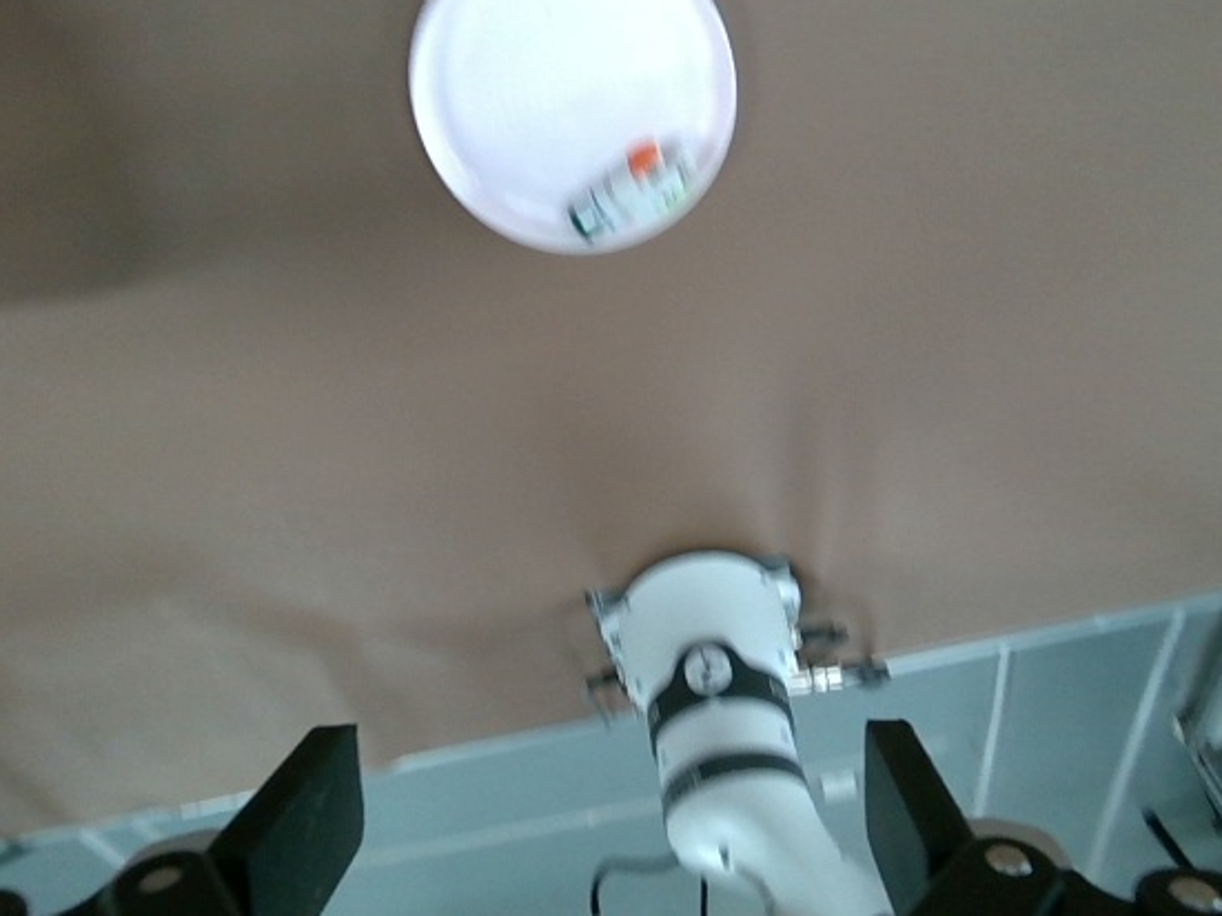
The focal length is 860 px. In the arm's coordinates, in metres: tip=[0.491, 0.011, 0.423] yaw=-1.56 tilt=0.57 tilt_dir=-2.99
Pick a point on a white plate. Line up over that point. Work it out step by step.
White plate: pixel (568, 49)
Where the gripper would land: (576, 66)
Error right in the image ~ -0.004 m
Error up in the image ~ 0.009 m
Image right, in the arm's axes = (cos(yaw), sin(yaw)) = (cos(-1.56), sin(-1.56)) = (0.011, -1.000)
Image up, in the arm's axes = (-sin(yaw), cos(yaw)) = (1.000, 0.011)
Move = error right * image right + error up * image up = -0.004 * (0.011, -1.000) + 0.009 * (1.000, 0.011) = (0.009, 0.004) m
Goal = tip + move = (0.491, 0.011) + (0.009, 0.004) = (0.500, 0.015) m
Length of the move = sqrt(0.009**2 + 0.004**2) = 0.010 m
Already lined up (within 0.02 m)? 0.010 < 0.02, so yes
